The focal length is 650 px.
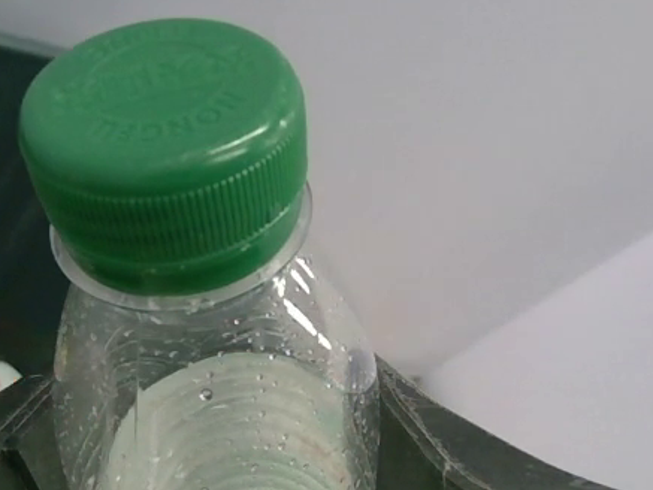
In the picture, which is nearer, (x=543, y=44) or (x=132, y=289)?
(x=132, y=289)

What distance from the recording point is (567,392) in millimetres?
982

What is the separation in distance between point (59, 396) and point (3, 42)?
28.3 centimetres

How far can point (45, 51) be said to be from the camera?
0.345 metres

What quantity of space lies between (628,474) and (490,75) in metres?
0.619

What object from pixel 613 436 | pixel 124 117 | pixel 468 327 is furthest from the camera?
pixel 468 327

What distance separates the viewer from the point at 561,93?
0.629 metres

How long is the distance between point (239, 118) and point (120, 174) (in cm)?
1.6

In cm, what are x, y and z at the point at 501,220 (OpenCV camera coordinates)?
(20.0, -2.8, 78.7)

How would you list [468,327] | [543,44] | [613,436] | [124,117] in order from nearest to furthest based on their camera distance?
1. [124,117]
2. [543,44]
3. [613,436]
4. [468,327]

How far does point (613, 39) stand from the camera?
0.594 m

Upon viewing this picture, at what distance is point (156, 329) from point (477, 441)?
0.157 feet

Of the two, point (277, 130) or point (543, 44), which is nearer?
point (277, 130)

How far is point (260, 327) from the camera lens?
9.6 cm

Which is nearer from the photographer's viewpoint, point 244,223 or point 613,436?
point 244,223

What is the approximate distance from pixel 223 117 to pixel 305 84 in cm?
43.9

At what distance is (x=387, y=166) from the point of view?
0.623m

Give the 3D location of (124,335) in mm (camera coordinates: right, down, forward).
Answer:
(-30, 14, 94)

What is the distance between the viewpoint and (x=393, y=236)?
73.1 centimetres

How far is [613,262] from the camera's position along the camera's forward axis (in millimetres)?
979

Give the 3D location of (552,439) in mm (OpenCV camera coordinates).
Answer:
(328, 288, 979)

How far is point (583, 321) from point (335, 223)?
1.643ft

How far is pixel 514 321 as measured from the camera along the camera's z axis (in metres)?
1.062
